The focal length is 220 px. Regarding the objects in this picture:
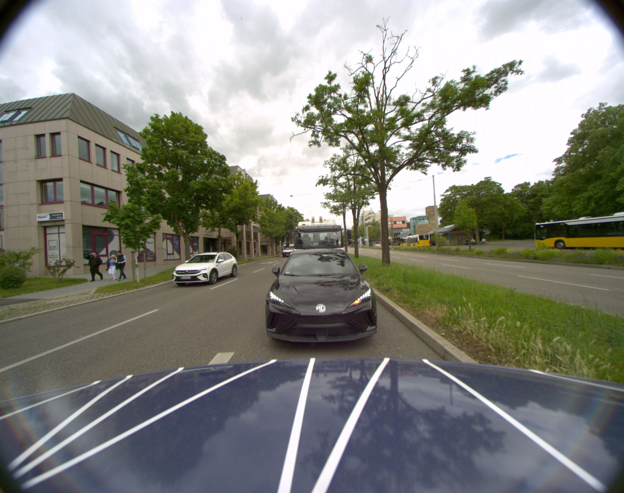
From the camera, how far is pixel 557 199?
24.6 meters

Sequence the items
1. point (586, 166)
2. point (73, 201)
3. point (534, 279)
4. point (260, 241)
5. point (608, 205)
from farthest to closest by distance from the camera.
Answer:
point (260, 241) > point (586, 166) > point (608, 205) > point (73, 201) > point (534, 279)

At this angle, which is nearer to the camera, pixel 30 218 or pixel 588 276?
pixel 588 276

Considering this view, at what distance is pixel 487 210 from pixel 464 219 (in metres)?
24.1

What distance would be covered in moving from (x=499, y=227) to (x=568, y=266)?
5960 cm

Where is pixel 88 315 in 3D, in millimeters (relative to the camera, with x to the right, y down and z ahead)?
(-6315, 1877, 6155)

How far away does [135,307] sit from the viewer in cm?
702

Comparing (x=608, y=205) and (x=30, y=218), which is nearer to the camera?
(x=30, y=218)

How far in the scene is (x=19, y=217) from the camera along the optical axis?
51.6 ft

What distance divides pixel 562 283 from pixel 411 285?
251 inches

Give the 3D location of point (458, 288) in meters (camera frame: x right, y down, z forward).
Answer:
(4.16, 1.12, 6.28)

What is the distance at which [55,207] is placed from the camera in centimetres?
1564

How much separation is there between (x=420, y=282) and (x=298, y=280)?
13.3ft

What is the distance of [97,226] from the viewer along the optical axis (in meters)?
17.1

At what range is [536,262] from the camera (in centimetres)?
1473

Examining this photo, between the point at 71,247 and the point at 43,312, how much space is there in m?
12.3

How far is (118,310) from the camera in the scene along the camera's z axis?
6634mm

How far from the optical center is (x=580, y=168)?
23858 mm

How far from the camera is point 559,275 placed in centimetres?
1006

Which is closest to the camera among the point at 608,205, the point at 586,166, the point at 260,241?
the point at 608,205

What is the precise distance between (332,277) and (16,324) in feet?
25.9

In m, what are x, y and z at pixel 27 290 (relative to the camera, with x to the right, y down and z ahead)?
(-14.05, 2.04, 10.76)

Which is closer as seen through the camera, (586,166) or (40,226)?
(40,226)
